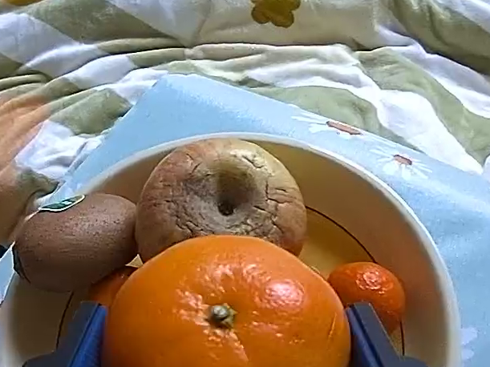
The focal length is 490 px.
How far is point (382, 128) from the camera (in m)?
0.46
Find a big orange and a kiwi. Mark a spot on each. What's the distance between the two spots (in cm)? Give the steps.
Big orange: at (224, 355), depth ≈ 9.0 cm
Kiwi: at (77, 240), depth ≈ 19.7 cm
Difference across the image ≈ 6.1 cm
Depth difference = 19.7 - 9.0 = 10.7 cm
Total distance = √(difference across the image² + depth difference²) = √(6.1² + 10.7²) = 12.3 cm
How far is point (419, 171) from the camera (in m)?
0.26
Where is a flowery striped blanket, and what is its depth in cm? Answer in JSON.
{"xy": [301, 3], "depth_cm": 59.2}
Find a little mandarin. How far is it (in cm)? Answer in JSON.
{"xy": [372, 288], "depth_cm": 18.5}
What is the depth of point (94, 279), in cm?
20.1
